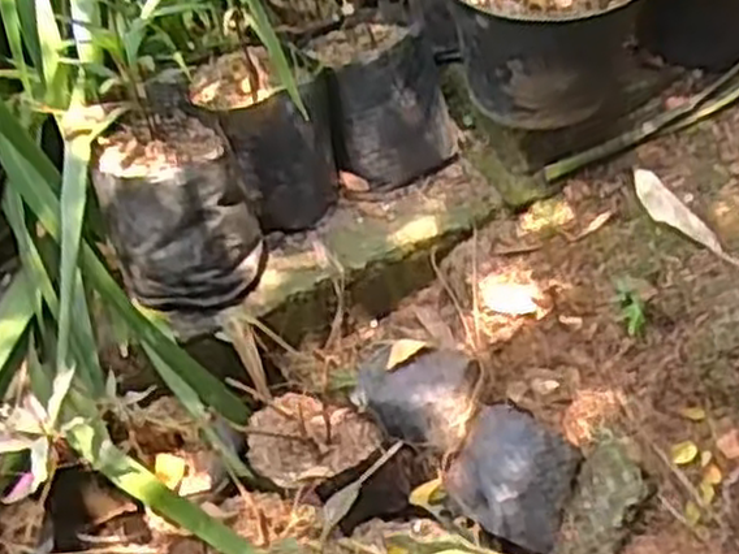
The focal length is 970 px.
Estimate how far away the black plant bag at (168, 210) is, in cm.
84.9
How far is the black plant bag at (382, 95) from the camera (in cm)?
95.9
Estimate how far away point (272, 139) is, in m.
0.856
